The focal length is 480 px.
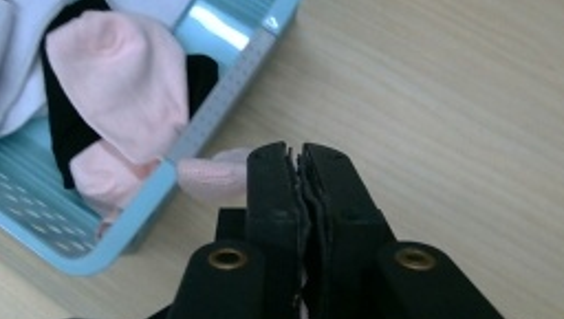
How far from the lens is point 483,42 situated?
1.061ft

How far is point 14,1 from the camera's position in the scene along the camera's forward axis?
0.925ft

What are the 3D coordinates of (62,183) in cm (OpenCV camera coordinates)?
(-13.7, 1.5, 29.2)

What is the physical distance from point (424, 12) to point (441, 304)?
299 mm

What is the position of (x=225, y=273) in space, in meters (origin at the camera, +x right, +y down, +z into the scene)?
(-0.008, 0.016, 0.068)

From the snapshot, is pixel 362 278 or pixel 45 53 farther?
pixel 45 53

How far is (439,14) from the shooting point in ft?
1.074

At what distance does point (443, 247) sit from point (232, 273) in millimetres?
250

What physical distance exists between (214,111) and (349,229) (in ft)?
0.502

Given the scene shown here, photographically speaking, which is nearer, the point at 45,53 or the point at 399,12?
the point at 45,53

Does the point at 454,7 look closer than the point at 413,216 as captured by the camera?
No

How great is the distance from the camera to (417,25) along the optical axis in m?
0.325

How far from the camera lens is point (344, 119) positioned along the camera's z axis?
309 mm

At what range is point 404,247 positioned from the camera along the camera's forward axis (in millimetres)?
76

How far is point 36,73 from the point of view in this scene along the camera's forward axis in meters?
0.289

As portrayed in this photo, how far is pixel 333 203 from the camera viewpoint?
0.083 metres

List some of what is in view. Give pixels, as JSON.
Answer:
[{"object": "sock", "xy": [214, 177]}]

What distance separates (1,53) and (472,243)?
30.4 cm
